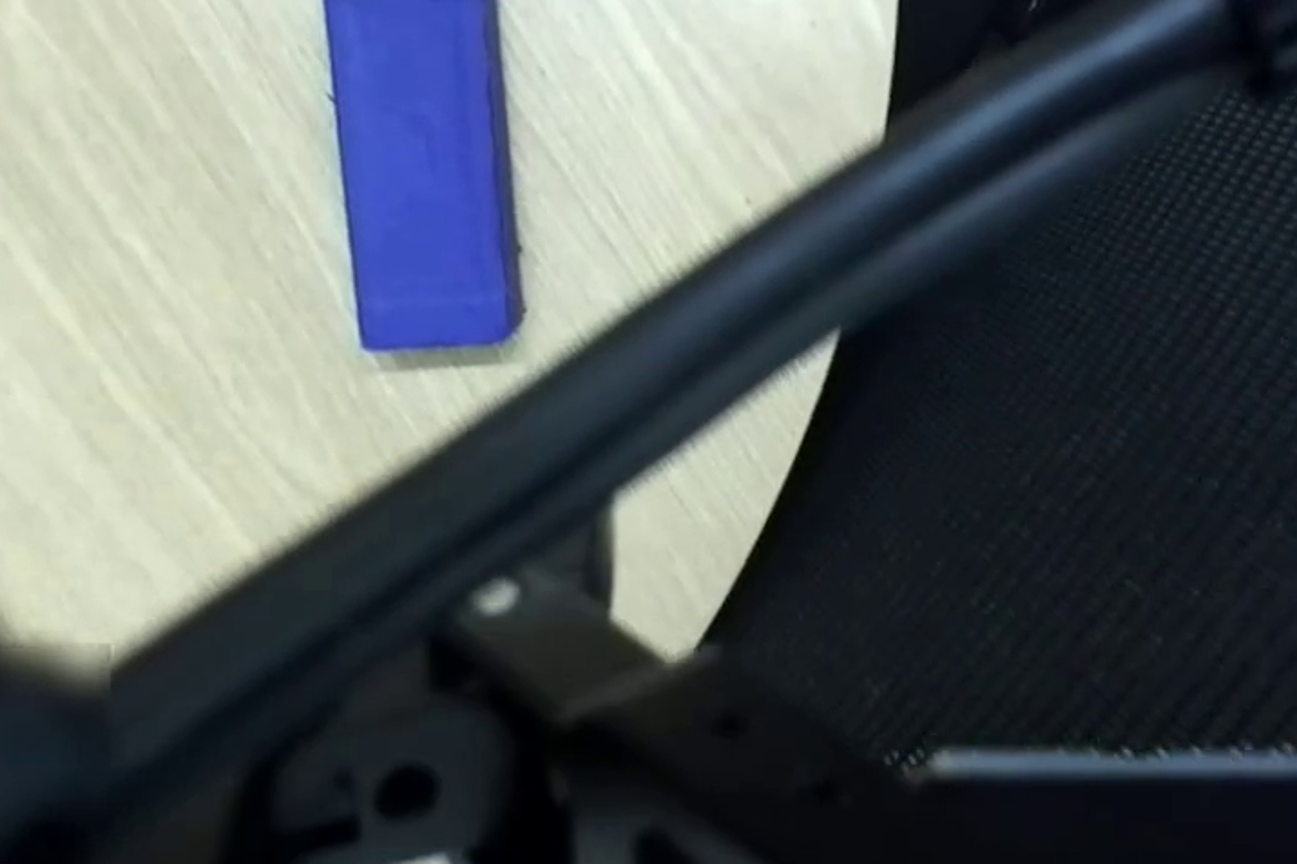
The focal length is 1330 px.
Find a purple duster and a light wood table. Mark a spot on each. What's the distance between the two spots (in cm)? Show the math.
Purple duster: at (422, 147), depth ≈ 41.5 cm
Light wood table: at (0, 209), depth ≈ 43.8 cm
Difference in the image plane ≈ 14.5 cm
Depth difference = 43.8 − 41.5 = 2.3 cm
Total distance = √(difference in the image plane² + depth difference²) = √(14.5² + 2.3²) = 14.7 cm
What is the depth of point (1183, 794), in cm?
9.4
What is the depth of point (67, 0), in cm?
42.8
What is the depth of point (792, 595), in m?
0.464
